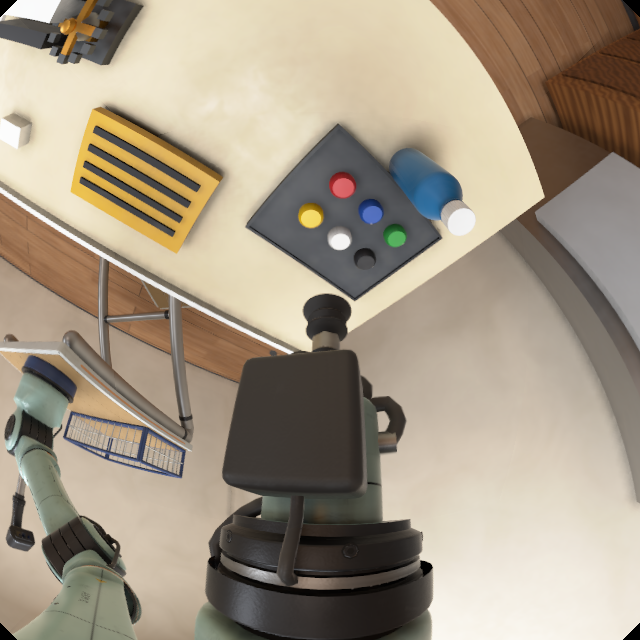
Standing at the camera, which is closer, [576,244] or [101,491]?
[576,244]

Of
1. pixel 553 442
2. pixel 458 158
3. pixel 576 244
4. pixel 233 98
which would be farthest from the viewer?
pixel 553 442

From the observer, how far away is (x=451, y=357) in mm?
1022

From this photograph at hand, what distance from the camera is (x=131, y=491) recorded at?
1257 mm

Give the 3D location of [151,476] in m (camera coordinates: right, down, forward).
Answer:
(-1.234, 1.146, 1.431)

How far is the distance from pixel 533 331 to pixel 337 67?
3.353ft

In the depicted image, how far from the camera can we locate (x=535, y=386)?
0.69 meters

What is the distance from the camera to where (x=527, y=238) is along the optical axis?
68.3 centimetres

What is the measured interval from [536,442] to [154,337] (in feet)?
8.04

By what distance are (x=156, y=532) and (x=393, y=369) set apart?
77.81 inches

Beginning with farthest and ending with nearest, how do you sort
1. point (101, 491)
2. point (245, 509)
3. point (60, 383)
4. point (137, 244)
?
point (101, 491)
point (60, 383)
point (137, 244)
point (245, 509)

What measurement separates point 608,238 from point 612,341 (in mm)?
270

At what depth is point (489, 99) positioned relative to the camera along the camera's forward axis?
0.21 m

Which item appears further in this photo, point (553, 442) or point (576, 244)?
point (553, 442)

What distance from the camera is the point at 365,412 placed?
0.272 ft

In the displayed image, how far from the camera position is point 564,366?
626mm

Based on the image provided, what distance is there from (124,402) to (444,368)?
3.768 ft

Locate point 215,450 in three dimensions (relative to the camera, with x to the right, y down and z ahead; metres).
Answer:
(-0.877, 1.095, 1.924)

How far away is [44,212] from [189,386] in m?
2.06

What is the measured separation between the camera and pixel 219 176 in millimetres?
287

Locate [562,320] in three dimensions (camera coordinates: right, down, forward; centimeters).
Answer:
(88.8, 0.2, 68.5)

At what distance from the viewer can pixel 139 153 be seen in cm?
22.9

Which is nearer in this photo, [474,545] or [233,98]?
[233,98]
